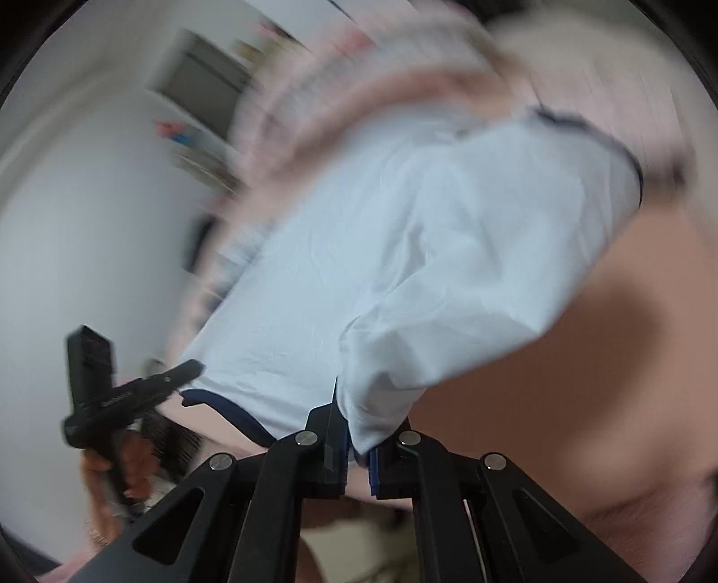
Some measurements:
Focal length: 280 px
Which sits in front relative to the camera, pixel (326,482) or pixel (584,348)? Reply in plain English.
Pretty sure it's pixel (326,482).

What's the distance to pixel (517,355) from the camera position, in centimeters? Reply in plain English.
Pixel (517,355) sits about 22.8 cm away.

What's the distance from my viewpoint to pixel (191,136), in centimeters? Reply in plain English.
Roughly 204.3 cm from the viewpoint.

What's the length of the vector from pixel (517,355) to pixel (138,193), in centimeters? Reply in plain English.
Around 280.9 cm, point to point.

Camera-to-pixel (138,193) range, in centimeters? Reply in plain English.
About 172.0 cm from the camera.

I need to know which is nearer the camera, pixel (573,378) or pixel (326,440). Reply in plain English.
Pixel (326,440) is closer to the camera.

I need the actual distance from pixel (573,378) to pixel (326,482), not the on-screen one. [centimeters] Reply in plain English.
The distance is about 23.4 cm.

